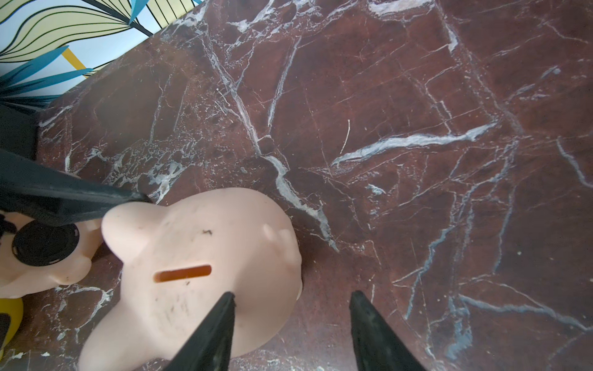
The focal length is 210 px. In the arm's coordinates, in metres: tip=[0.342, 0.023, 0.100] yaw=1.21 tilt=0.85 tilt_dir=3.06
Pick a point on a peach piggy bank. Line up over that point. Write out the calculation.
Peach piggy bank: at (204, 246)
Going straight down, the gripper lands at: (324, 283)
Error right in the picture ≈ -0.043 m
Error up in the picture ≈ 0.022 m
Picture right, in the arm's axes = (cos(yaw), sin(yaw)) = (cos(1.21), sin(1.21)) = (0.353, 0.936)
Picture up, in the arm's axes = (-sin(yaw), cos(yaw)) = (-0.936, 0.353)
Move = error right * picture right + error up * picture up = -0.043 * (0.353, 0.936) + 0.022 * (-0.936, 0.353) = (-0.036, -0.032) m
Target = tip + move = (0.342, 0.023) + (-0.036, -0.032) = (0.306, -0.009) m
Length of the move = sqrt((-0.036)^2 + (-0.032)^2) = 0.048 m
Lined up before moving (within 0.02 m)? 0.048 >= 0.02, so no
